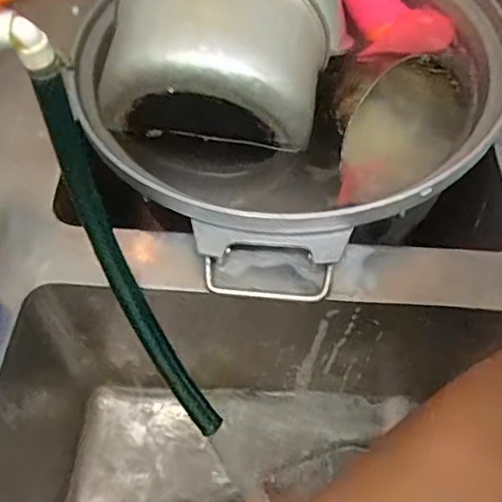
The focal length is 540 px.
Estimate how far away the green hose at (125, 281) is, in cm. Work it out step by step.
Edges: (36, 76), (204, 435)
True span ≈ 31.8 cm
Span in the image = √((204 - 36)² + (435 - 76)²) = 396 px
Depth = focal length × true span / span in the image = 540 × 31.8 / 396 = 43.4 cm
